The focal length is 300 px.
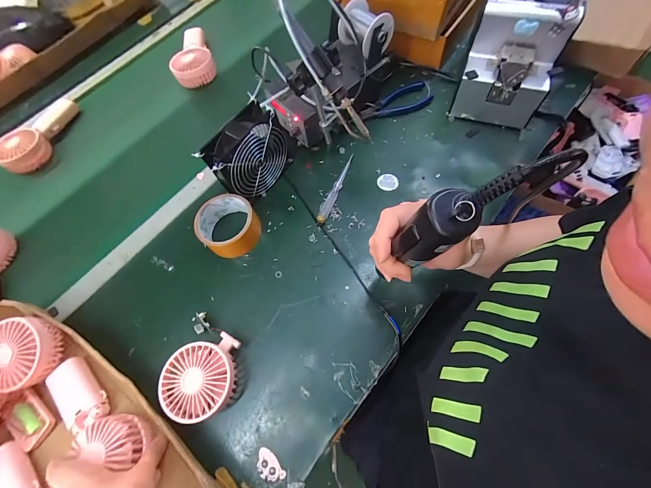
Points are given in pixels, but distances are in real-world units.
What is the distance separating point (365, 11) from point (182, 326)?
0.56 meters

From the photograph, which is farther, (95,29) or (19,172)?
(95,29)

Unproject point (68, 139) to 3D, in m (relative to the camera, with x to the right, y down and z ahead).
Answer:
(-0.520, -0.213, 0.599)

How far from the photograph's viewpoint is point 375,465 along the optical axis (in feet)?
1.41

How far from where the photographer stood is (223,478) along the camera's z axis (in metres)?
0.35

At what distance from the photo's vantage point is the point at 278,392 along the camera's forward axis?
0.38 m

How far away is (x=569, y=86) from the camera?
531mm

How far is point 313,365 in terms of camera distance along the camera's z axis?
1.280ft

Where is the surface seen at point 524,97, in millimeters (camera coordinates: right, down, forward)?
(308, -226, 457)

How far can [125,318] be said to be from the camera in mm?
439

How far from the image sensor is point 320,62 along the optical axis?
357 mm

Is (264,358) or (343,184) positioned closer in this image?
(264,358)

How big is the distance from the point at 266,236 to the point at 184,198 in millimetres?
174

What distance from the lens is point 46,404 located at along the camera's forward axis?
391 millimetres

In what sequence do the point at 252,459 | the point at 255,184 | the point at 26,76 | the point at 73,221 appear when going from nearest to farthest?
the point at 252,459
the point at 255,184
the point at 73,221
the point at 26,76

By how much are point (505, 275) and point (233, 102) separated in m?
0.63

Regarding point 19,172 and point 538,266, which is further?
point 19,172

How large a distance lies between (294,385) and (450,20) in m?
0.68

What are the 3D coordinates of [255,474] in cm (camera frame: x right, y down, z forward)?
(-8.2, 27.2, 34.9)

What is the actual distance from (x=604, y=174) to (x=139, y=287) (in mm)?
1068

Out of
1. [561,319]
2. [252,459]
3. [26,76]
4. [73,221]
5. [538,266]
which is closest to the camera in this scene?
[561,319]

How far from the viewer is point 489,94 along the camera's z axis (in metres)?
0.46

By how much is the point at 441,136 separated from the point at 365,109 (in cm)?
14.5
